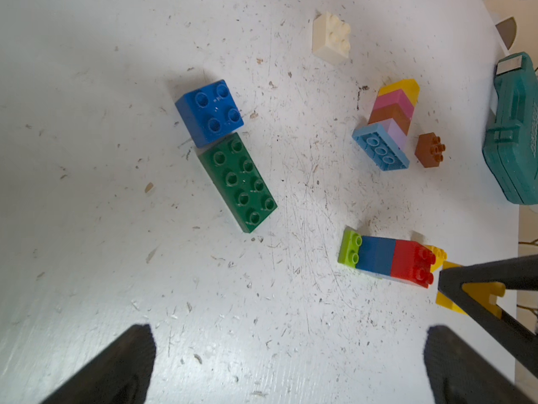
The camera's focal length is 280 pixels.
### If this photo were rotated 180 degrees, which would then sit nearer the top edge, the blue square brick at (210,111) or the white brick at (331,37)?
The blue square brick.

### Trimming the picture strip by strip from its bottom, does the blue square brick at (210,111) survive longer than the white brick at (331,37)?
No.

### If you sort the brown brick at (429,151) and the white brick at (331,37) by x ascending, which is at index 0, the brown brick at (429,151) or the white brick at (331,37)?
The white brick.

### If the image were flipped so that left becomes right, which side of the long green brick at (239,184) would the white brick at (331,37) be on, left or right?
Left.

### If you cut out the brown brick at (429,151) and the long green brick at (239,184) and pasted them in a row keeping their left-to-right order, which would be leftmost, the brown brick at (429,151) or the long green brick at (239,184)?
The long green brick.

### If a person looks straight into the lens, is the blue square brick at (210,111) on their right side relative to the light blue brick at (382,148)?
Yes.

